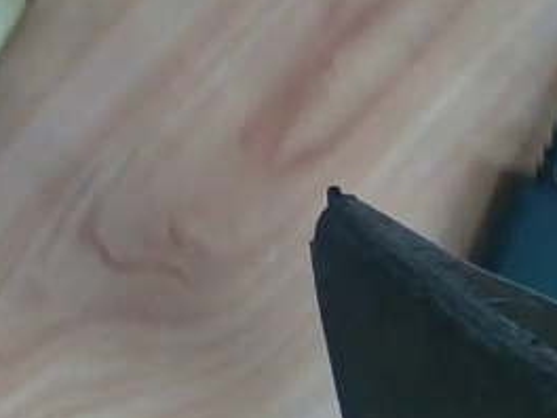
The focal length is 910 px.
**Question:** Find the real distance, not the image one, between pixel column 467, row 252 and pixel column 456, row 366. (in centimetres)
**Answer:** 9.5 cm

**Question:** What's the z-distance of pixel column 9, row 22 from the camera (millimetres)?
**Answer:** 174 mm

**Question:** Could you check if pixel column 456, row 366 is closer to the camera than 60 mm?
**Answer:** no

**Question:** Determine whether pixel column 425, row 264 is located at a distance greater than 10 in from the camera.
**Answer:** no

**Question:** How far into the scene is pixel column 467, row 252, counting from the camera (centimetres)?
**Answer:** 20.0 cm

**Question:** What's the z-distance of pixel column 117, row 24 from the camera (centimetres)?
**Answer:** 18.5 cm

